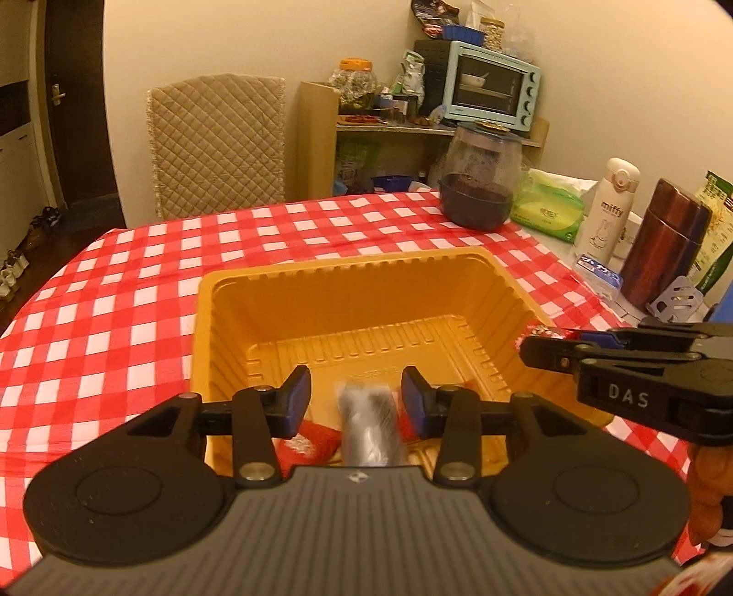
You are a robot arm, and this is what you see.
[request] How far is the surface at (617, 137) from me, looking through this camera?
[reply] around 81.5 cm
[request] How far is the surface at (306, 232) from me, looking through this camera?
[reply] around 46.4 cm
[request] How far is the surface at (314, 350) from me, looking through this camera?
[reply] around 29.4 cm
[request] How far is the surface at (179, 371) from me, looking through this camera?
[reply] around 25.8 cm
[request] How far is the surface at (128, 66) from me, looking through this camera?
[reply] around 78.7 cm
